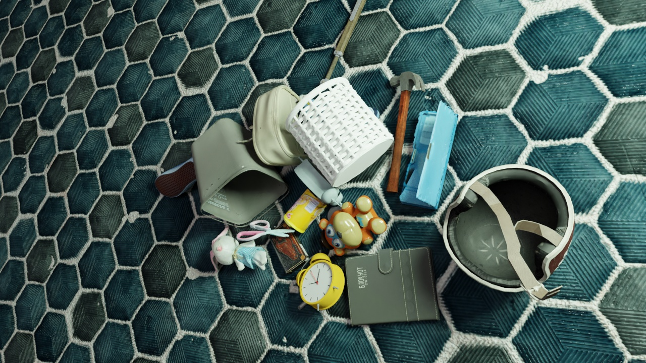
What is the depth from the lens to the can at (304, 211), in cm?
118.8
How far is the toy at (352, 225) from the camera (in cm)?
110.3
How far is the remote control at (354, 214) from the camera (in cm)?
115.8
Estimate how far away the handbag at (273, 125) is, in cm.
122.6
